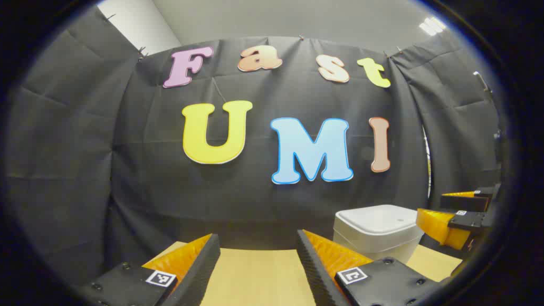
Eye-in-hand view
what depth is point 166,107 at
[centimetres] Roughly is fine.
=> 69 centimetres
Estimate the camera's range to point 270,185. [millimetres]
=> 676 millimetres
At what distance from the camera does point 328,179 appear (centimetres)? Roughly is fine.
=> 66 centimetres
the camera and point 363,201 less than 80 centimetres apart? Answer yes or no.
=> yes
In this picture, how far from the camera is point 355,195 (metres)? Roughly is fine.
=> 0.63 metres
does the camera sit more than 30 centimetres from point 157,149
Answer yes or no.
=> yes
